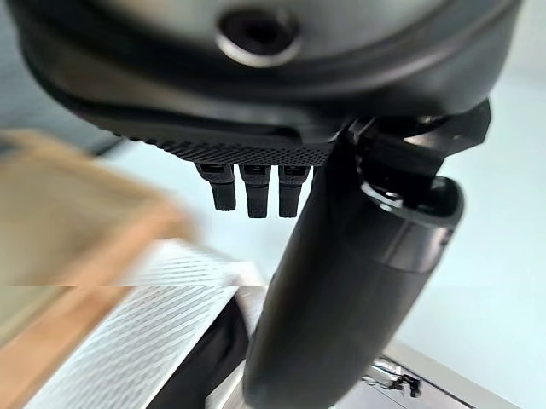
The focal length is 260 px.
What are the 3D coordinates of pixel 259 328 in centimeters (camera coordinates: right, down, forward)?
(-1.0, 4.6, 10.4)

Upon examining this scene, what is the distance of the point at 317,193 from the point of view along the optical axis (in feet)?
0.228

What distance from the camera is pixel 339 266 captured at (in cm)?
6.6

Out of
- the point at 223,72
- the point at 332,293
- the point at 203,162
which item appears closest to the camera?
the point at 223,72

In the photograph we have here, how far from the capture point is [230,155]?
0.279ft

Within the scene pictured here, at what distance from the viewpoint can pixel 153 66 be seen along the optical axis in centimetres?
4.9

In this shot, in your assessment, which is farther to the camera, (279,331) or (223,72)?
(279,331)

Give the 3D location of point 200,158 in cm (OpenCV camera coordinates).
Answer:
(-2.9, -1.9, 9.0)

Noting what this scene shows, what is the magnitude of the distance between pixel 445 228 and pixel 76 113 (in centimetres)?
9.1

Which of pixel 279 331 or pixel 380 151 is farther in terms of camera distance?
pixel 279 331

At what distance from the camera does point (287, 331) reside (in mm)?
87

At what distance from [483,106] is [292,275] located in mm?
67

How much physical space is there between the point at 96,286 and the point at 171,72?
0.367 m

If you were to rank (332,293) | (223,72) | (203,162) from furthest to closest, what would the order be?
(203,162), (332,293), (223,72)

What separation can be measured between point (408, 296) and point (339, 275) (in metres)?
0.018

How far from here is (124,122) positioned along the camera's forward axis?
0.062 metres

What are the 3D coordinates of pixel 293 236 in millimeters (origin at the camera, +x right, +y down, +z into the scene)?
(2, 7, 81)

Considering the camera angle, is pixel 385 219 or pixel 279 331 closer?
pixel 385 219

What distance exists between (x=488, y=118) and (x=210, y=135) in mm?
73

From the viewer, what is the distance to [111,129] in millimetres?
65

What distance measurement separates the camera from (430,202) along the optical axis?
6.4 cm

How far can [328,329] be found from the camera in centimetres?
7.9

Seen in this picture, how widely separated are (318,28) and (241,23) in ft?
0.042
